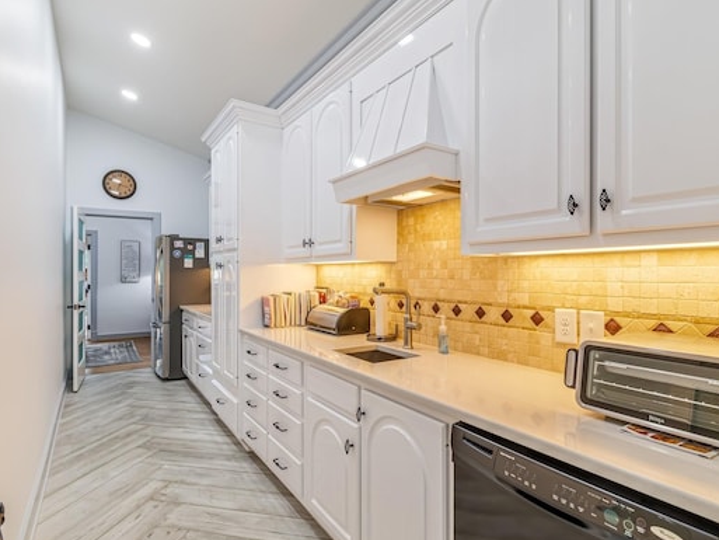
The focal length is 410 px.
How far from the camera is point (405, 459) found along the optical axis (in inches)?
54.7

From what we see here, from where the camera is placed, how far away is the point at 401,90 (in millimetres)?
1911

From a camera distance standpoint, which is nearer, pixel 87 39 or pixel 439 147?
pixel 439 147

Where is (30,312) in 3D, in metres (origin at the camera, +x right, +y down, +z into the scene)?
(-1.69, 0.22, 2.11)

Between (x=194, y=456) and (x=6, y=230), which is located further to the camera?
(x=194, y=456)

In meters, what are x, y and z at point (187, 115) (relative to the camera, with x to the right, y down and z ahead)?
(-1.95, -1.74, 4.67)

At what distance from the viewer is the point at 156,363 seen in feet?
16.4

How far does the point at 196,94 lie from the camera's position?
13.5 feet

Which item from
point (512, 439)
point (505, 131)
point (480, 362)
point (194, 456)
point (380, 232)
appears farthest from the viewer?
point (194, 456)

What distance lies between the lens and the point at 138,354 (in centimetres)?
629

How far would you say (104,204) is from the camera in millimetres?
5484

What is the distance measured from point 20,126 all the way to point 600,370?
96.7 inches

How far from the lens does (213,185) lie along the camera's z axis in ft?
11.9

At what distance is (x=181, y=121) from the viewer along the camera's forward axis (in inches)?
192

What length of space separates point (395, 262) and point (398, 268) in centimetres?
4

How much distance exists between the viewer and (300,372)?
208 centimetres

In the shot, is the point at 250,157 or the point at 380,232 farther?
the point at 250,157

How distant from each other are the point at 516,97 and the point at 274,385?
6.21 ft

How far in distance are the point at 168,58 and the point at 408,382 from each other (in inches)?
140

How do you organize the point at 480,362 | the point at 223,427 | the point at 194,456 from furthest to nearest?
the point at 223,427 → the point at 194,456 → the point at 480,362

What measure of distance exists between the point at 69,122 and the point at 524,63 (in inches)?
234

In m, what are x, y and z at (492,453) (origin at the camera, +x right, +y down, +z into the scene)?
(0.34, 0.48, 1.07)

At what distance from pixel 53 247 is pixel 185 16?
211 cm
